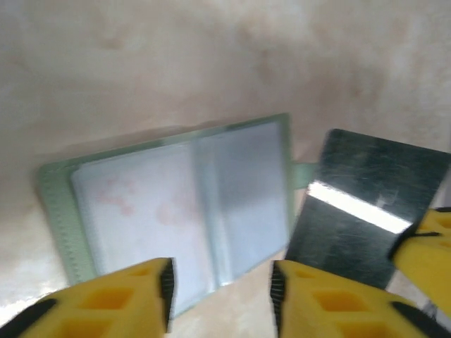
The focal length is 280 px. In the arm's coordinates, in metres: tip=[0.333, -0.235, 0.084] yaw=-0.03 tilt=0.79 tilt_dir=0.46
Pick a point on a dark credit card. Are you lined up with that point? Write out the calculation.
Dark credit card: pixel (366, 204)
Going straight down, the gripper lands at: (138, 226)
Offset right in the image ≈ 0.063 m
Offset up in the image ≈ 0.018 m
Image right, in the arm's axes = (cos(yaw), sin(yaw)) = (cos(-0.03), sin(-0.03)) = (1.000, -0.030)
Image up, in the arm's axes = (-sin(yaw), cos(yaw)) = (0.030, 1.000)
Move = offset right × image right + offset up × image up = 0.063 × (1.000, -0.030) + 0.018 × (0.030, 1.000) = (0.064, 0.016) m
Goal = tip + move = (0.333, -0.235) + (0.064, 0.016) = (0.397, -0.219) m
Length of the move = √(0.064² + 0.016²) = 0.066 m
Lined up (within 0.02 m)? 0.066 ≥ 0.02, so no
